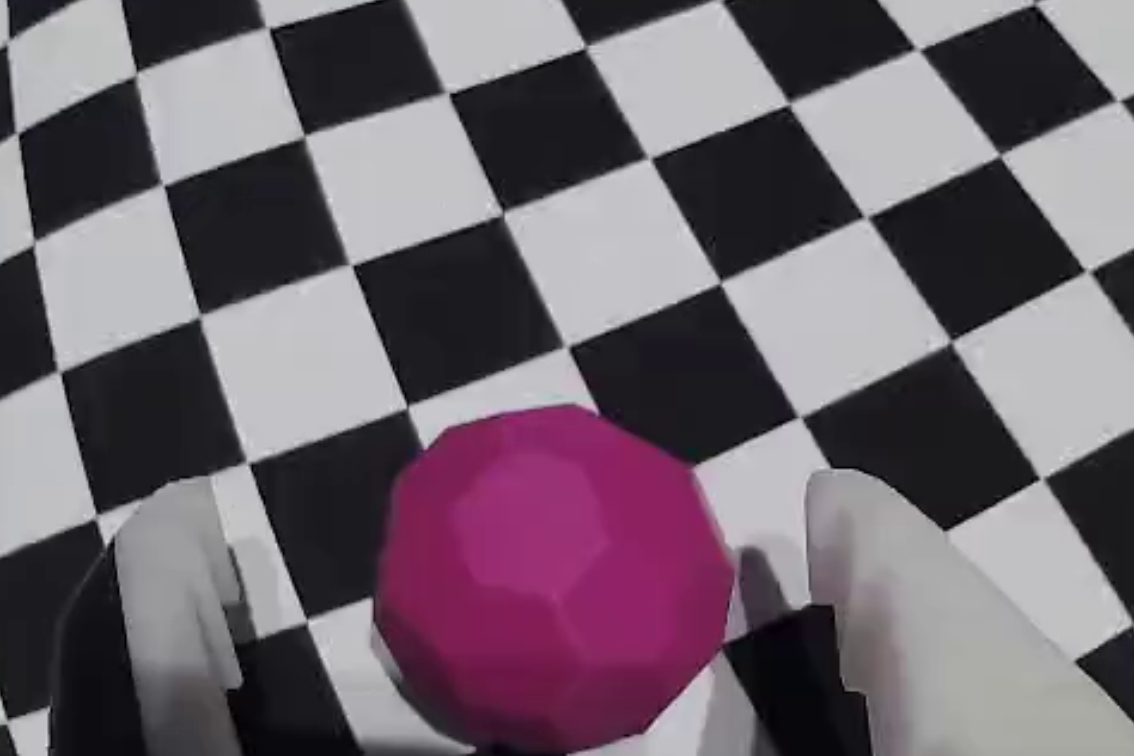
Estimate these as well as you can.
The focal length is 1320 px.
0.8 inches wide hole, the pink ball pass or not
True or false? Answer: False
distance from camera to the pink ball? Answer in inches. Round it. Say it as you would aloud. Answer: Four inches
